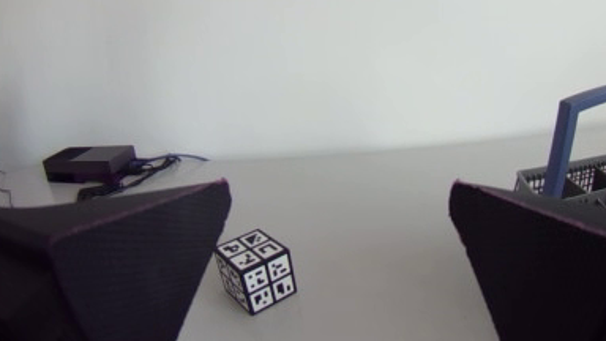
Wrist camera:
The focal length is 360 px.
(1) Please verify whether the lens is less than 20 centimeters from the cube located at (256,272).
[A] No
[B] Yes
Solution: [A] No
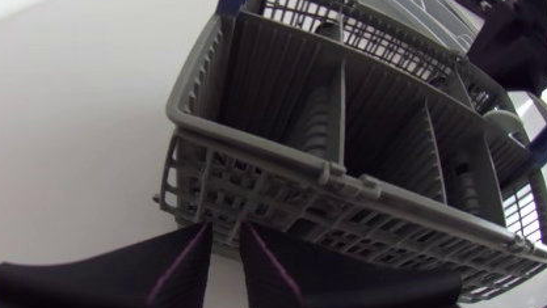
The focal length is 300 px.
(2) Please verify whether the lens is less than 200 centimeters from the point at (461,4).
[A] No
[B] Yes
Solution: [B] Yes
